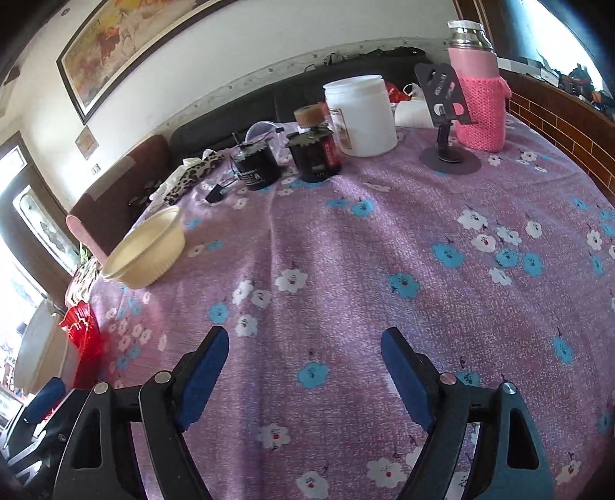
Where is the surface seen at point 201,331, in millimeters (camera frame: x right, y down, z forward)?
(-89, 57, 187)

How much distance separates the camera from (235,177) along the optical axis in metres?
0.394

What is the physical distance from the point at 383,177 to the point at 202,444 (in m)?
0.300

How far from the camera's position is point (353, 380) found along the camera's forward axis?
0.412ft

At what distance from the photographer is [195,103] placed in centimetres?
126.3

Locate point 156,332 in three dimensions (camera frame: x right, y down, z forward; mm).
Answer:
(-154, 69, 205)

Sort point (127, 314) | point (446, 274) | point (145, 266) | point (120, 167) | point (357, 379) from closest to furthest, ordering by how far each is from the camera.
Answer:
point (357, 379) → point (446, 274) → point (145, 266) → point (127, 314) → point (120, 167)

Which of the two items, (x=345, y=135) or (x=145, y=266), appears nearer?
(x=145, y=266)

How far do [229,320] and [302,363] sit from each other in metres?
0.075

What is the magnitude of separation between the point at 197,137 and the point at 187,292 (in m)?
1.463

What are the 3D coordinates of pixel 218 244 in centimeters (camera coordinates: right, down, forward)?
(-9.9, -2.5, 26.2)

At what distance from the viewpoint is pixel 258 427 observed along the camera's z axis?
12.1cm

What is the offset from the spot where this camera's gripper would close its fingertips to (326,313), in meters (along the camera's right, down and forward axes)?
(0.015, -0.004, 0.031)

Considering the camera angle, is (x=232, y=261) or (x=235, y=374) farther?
(x=232, y=261)

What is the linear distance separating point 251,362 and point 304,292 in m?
0.064

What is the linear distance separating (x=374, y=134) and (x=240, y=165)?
188 mm

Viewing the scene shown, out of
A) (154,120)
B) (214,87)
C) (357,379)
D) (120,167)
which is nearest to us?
(357,379)

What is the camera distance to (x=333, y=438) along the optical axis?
10.6 centimetres

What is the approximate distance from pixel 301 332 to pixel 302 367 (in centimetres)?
2.5

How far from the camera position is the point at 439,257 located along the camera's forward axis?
15.5 cm

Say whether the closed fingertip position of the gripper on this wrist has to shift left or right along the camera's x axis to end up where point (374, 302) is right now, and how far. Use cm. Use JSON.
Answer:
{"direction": "right", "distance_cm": 4.6}

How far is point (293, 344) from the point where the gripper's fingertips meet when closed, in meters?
0.030

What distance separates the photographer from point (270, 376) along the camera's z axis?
0.469 feet

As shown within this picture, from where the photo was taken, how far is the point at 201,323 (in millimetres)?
193

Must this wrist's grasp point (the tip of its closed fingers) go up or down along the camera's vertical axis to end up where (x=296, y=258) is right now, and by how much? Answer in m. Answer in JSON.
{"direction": "up", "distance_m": 0.043}

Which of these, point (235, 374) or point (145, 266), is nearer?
point (235, 374)

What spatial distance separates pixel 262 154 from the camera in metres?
0.297
